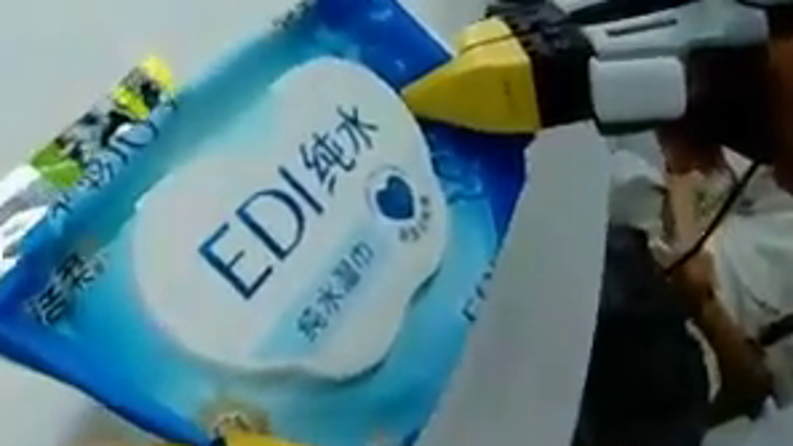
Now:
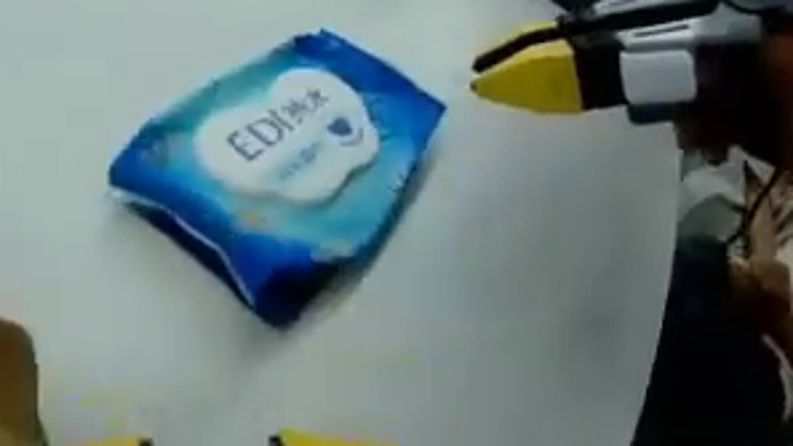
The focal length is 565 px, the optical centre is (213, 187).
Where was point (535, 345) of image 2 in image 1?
[455, 399]
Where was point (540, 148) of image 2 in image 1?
hidden
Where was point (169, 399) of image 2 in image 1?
out of view
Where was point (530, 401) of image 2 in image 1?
out of view
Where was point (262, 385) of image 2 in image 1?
out of view
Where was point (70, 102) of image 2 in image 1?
out of view
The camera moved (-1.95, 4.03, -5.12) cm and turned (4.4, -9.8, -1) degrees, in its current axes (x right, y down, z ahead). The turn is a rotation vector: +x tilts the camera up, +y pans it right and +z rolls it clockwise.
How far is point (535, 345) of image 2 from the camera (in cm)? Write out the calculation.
Match in image 1: (455, 399)
Lens distortion: too large to triangulate
Depth by eye ~ 27.3 cm
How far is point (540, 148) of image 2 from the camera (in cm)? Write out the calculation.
Match in image 1: hidden, so can't triangulate
Depth by eye ~ 37.6 cm
